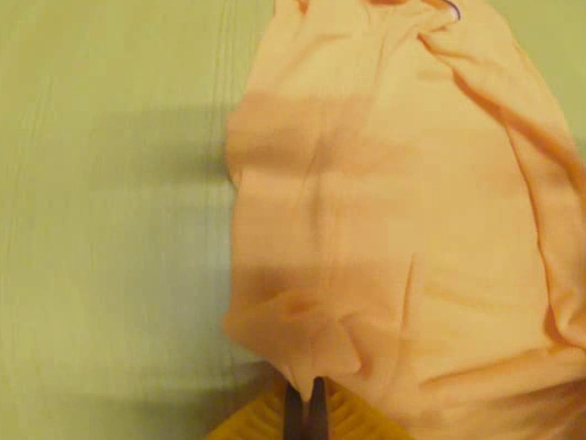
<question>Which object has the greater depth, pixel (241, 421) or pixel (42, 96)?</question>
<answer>pixel (42, 96)</answer>
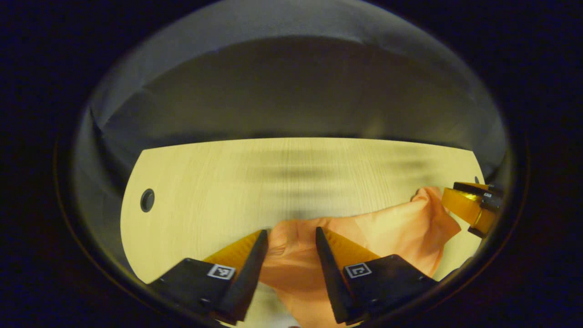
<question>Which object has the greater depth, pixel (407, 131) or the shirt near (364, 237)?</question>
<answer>pixel (407, 131)</answer>
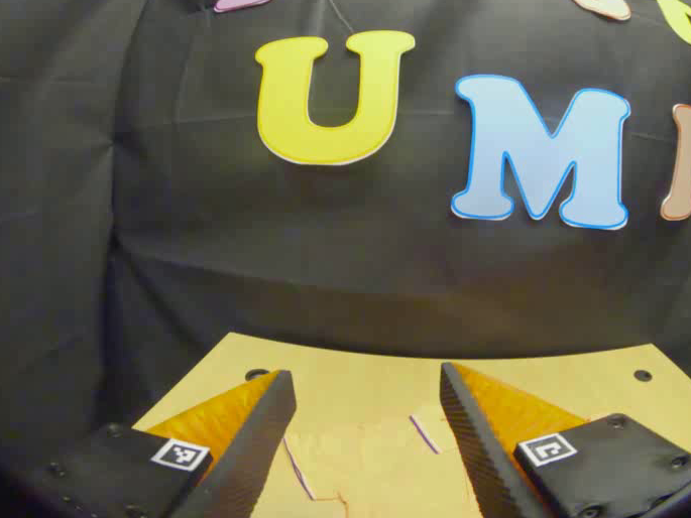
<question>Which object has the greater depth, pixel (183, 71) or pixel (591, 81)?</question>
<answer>pixel (183, 71)</answer>
